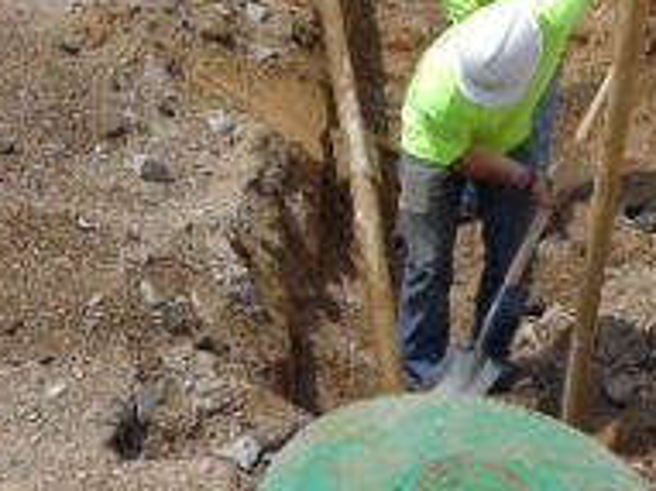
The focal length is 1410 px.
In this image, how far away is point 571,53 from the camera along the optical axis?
22.3 ft

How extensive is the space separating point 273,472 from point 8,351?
94 centimetres

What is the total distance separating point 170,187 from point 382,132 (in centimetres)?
153

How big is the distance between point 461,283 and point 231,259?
4.09ft

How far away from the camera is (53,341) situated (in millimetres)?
4180

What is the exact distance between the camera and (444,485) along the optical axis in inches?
142

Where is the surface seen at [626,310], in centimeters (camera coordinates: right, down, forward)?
(108, 24, 525)

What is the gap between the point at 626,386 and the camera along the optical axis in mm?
4810

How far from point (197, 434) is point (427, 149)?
123 cm

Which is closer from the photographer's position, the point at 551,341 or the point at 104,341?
the point at 104,341

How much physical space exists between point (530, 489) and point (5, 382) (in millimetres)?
1508

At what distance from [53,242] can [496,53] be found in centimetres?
154

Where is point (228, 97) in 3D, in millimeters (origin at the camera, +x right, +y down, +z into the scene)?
(-410, -601, 5739)

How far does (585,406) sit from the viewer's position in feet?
14.7

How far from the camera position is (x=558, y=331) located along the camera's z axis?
5.37 meters

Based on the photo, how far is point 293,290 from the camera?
5223 millimetres

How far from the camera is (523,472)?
149 inches

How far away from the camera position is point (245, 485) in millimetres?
3764

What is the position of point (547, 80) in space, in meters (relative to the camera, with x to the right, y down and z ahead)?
(0.73, -0.55, 4.86)
